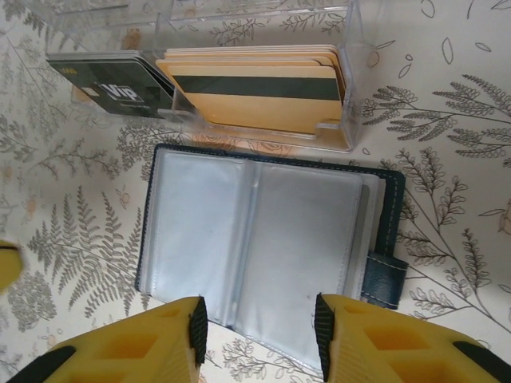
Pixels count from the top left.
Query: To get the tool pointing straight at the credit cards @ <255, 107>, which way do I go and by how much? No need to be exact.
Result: left: 1 mm / up: 44 mm
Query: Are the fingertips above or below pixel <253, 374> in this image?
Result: above
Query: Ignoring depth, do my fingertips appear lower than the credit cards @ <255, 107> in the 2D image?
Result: yes
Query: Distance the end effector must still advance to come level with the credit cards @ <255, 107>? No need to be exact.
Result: 89 mm
